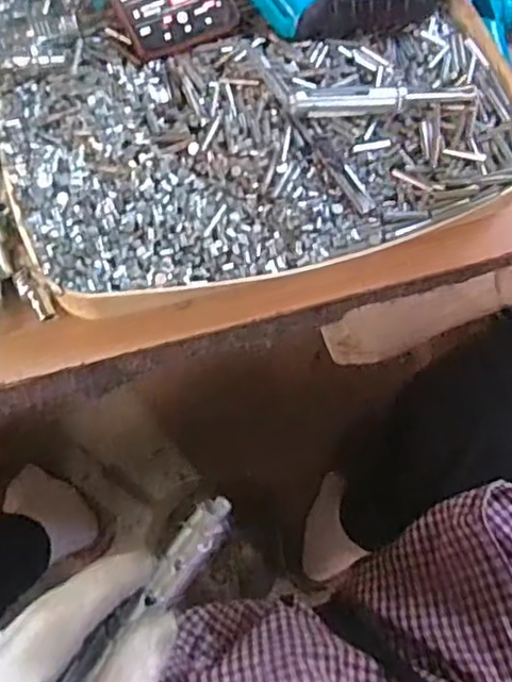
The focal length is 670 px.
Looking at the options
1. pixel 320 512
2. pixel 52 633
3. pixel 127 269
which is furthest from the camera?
pixel 320 512

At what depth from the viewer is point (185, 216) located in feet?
1.30

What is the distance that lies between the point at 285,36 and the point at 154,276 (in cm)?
19.4

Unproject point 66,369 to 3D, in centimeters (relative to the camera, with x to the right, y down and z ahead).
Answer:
(-11.5, 1.6, 41.5)

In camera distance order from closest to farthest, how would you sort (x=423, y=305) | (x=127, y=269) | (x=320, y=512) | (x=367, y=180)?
(x=127, y=269), (x=367, y=180), (x=423, y=305), (x=320, y=512)

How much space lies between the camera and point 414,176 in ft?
1.40

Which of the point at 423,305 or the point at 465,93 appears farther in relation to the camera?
the point at 423,305

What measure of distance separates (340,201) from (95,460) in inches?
26.38

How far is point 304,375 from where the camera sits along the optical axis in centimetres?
102.4

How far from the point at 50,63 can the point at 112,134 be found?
0.07m

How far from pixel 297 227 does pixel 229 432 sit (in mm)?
629

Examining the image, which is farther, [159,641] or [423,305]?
[423,305]

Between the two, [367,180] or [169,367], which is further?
[169,367]

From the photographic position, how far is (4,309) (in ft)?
1.36

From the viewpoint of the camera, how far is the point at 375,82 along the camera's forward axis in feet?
1.45

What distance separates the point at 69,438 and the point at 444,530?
59.0 centimetres

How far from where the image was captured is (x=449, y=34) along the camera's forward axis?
461 mm

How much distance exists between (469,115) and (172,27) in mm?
211

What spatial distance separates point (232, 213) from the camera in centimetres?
40.1

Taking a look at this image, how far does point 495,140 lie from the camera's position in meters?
0.43

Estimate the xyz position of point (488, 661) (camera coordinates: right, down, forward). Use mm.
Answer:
(156, 212, 481)

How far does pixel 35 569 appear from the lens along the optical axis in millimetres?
729

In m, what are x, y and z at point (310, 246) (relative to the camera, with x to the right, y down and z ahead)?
(0.033, -0.058, 0.397)
